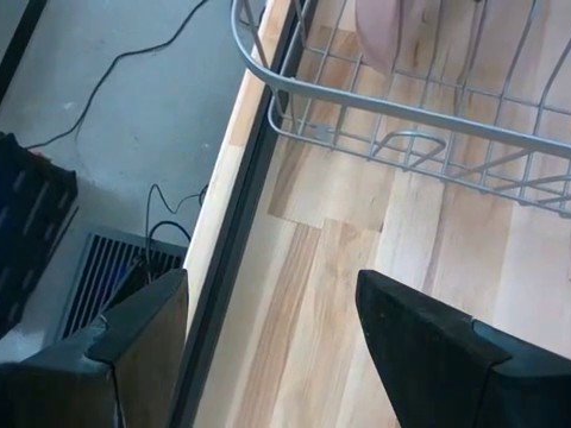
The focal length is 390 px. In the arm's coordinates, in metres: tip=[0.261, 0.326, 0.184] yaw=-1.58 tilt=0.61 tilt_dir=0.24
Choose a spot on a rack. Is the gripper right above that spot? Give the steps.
Rack: at (479, 60)
Spot straight below the gripper: (295, 300)
Gap right in the image ≈ 0.155 m
Gap up in the image ≈ 0.188 m
Image right, in the arm's axes = (cos(yaw), sin(yaw)) = (cos(-1.58), sin(-1.58)) = (-0.009, -1.000)
Image up, in the arm's axes = (-sin(yaw), cos(yaw)) = (1.000, -0.009)
Move = gap right × image right + gap up × image up = 0.155 × (-0.009, -1.000) + 0.188 × (1.000, -0.009) = (0.187, -0.157) m
Target = tip + move = (0.261, 0.326) + (0.187, -0.157) = (0.448, 0.169) m
Distance to move = √(0.187² + (-0.157)²) = 0.244 m
Lined up (within 0.02 m)? 0.244 ≥ 0.02, so no
